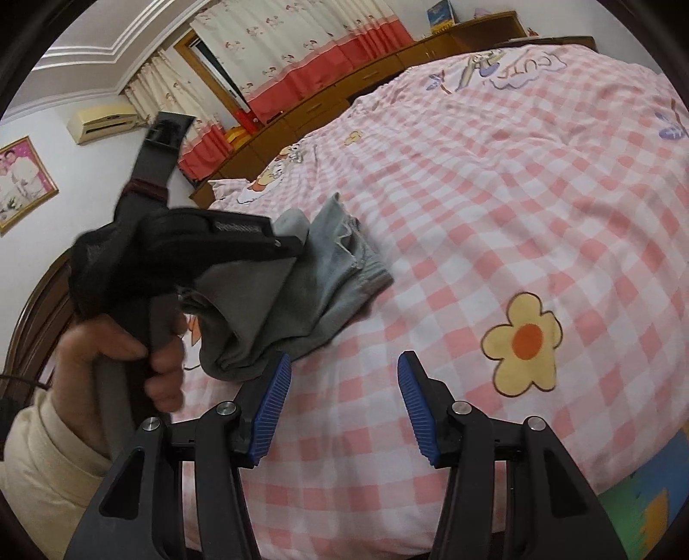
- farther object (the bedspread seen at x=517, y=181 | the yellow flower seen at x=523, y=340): The bedspread
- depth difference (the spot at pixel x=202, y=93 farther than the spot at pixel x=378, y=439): 66.4 inches
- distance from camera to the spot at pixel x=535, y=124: 8.3 inches
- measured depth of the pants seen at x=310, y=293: 8.9 inches
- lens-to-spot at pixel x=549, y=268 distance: 4.9 inches
